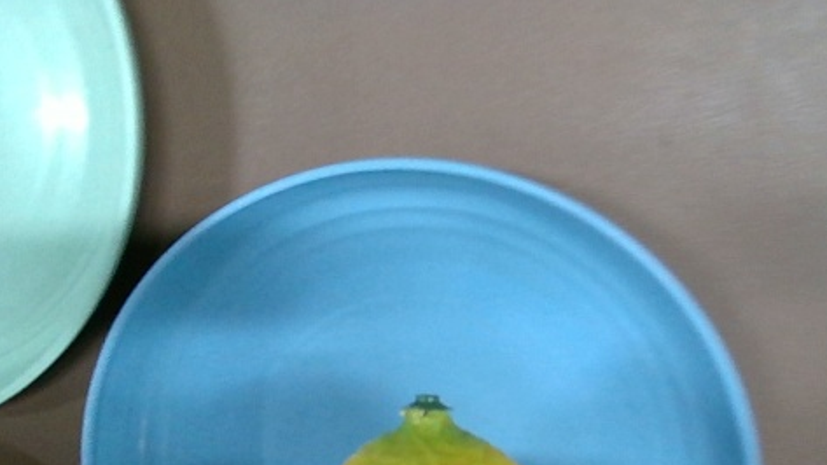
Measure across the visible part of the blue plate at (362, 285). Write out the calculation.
Real span ≈ 18.3 cm
Edges: (87, 399), (741, 391)
Span in pixels = √((741 - 87)² + (399 - 391)²) = 654 px
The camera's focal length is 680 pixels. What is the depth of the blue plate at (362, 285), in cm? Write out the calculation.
Depth = focal length × real span / span in pixels = 680 × 18.3 / 654 = 19.0 cm
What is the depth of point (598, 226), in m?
0.181
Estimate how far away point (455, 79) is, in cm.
19.8
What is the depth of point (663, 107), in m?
0.195
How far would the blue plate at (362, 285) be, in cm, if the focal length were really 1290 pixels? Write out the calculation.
Depth = focal length × real span / span in pixels = 1290 × 18.3 / 654 = 36.1 cm
